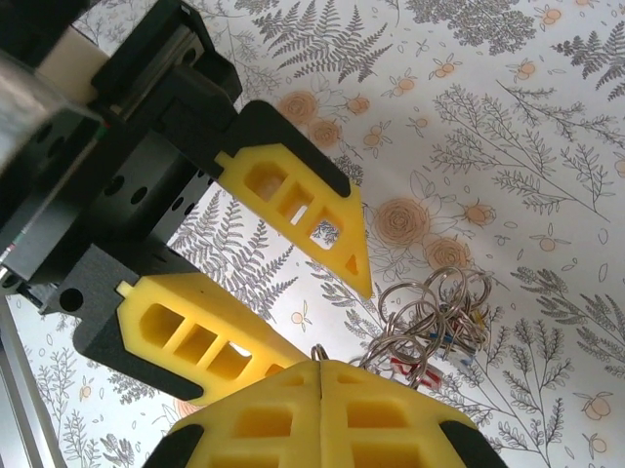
In terms of distance from the camera, does the spot at pixel (185, 208) exceed the spot at pixel (18, 382)? No
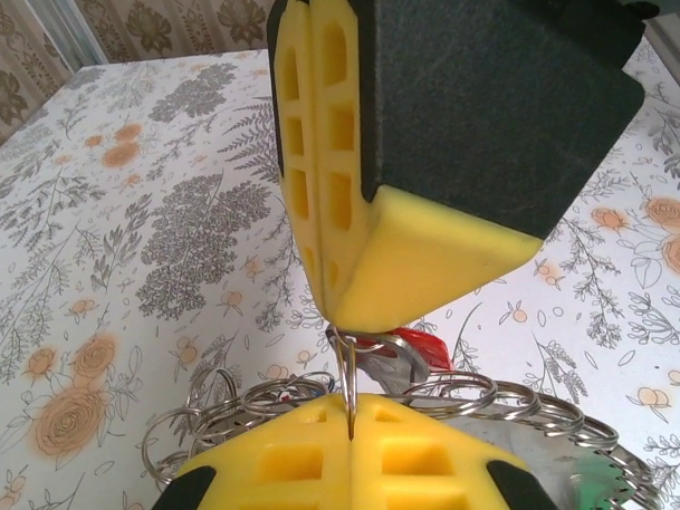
In terms of distance from the camera, does the spot at pixel (641, 395) exceed the spot at pixel (567, 172)? Yes
